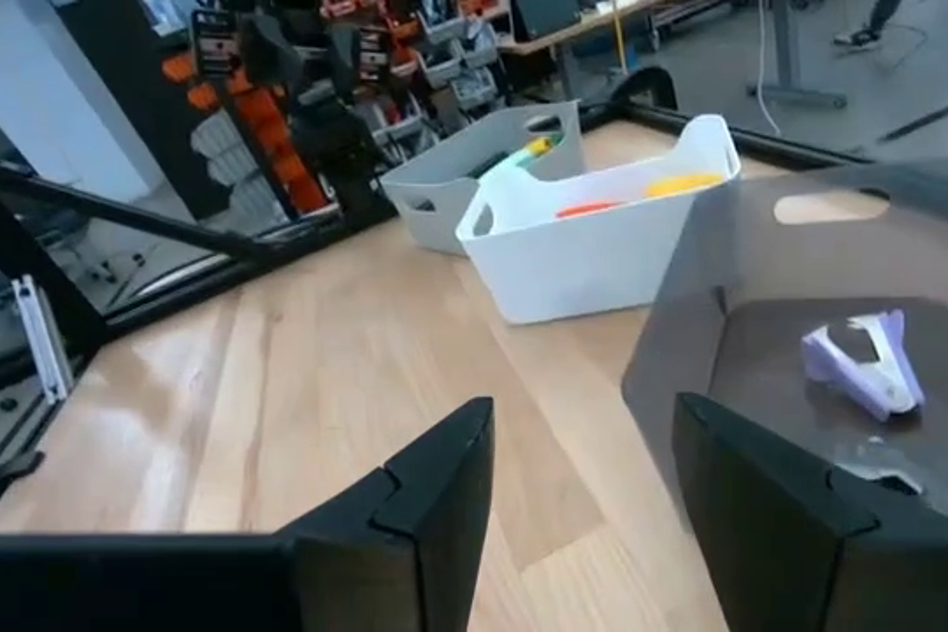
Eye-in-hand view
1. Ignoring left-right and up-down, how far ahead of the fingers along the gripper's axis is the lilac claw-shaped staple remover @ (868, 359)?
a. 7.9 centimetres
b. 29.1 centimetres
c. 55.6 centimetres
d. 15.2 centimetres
d. 15.2 centimetres
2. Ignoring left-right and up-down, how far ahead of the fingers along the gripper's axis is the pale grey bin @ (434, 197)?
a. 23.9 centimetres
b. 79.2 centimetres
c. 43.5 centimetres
c. 43.5 centimetres
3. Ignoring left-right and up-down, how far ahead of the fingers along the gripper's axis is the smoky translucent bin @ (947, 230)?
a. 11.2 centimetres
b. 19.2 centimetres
b. 19.2 centimetres
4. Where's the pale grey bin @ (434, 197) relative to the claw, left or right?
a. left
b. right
a. left
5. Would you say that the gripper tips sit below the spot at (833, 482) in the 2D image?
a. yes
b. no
b. no
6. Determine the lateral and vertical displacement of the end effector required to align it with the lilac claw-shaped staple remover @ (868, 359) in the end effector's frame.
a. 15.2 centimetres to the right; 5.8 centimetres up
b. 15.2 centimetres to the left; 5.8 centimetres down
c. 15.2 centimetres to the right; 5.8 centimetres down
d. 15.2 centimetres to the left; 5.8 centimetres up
c. 15.2 centimetres to the right; 5.8 centimetres down
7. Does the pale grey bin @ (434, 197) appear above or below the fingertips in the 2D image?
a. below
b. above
b. above
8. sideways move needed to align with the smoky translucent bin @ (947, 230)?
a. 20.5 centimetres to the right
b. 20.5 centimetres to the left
a. 20.5 centimetres to the right
